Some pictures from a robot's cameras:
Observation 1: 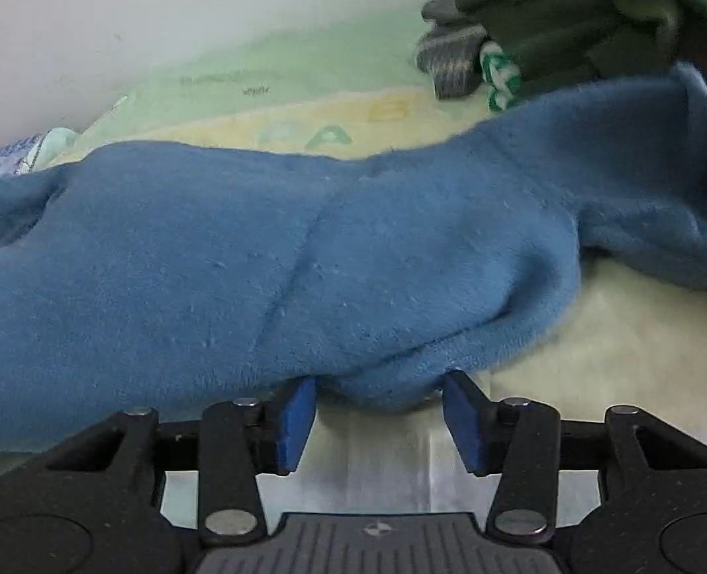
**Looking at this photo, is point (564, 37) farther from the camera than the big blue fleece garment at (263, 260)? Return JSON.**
{"answer": true}

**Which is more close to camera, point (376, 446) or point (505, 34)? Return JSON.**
{"answer": "point (376, 446)"}

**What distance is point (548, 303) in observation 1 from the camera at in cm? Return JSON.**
{"answer_cm": 15.7}

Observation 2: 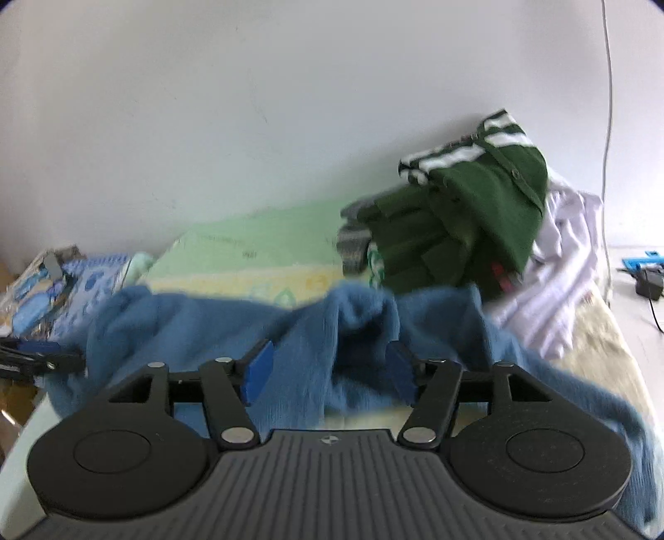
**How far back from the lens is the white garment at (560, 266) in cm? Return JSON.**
{"answer_cm": 27.2}

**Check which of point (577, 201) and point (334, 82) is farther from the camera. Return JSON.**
{"answer": "point (334, 82)"}

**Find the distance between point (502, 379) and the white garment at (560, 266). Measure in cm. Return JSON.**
{"answer_cm": 28.7}

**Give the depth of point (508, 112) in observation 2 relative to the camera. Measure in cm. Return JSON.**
{"answer_cm": 43.9}

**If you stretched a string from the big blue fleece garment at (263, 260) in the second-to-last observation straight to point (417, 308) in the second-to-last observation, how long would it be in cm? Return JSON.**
{"answer_cm": 5.3}

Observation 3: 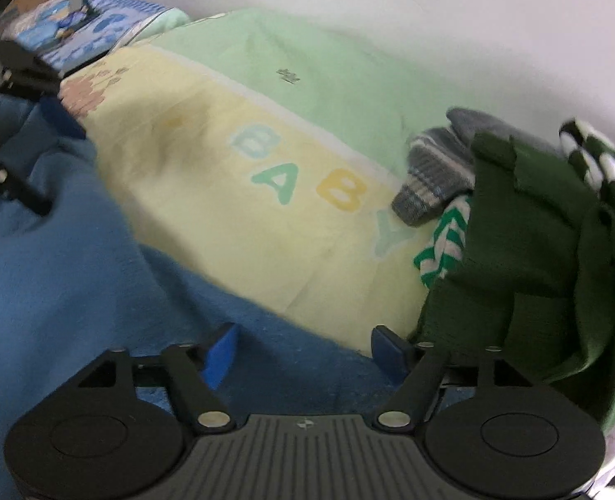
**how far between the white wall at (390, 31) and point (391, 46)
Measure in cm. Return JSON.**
{"answer_cm": 2.3}

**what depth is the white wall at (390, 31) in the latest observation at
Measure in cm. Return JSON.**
{"answer_cm": 33.2}

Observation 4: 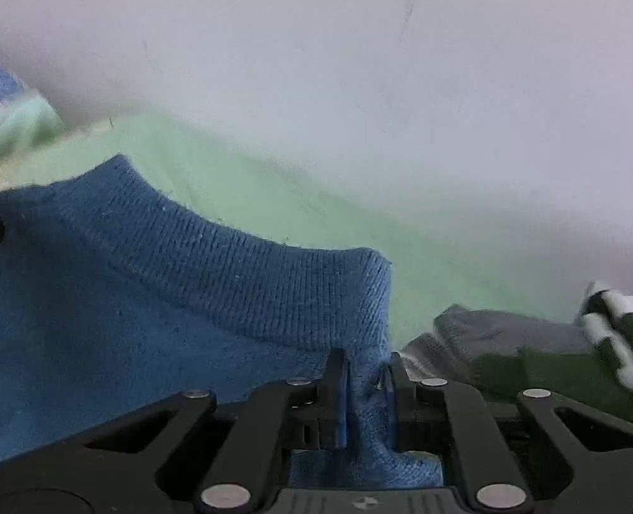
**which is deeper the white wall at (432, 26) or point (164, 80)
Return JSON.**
{"answer": "point (164, 80)"}

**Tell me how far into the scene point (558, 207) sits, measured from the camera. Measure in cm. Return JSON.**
{"answer_cm": 36.8}

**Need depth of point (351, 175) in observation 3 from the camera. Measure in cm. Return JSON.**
{"answer_cm": 23.4}

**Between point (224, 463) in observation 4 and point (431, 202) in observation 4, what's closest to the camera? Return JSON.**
{"answer": "point (224, 463) in observation 4"}

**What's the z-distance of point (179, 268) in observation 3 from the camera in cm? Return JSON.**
{"answer_cm": 14.8}

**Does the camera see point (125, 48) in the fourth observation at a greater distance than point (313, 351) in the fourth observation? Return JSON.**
{"answer": true}

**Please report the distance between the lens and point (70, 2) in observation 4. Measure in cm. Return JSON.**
{"answer_cm": 51.4}

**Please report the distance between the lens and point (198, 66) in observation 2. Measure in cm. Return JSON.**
{"answer_cm": 47.9}

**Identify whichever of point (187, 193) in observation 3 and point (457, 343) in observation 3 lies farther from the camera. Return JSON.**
{"answer": "point (187, 193) in observation 3"}

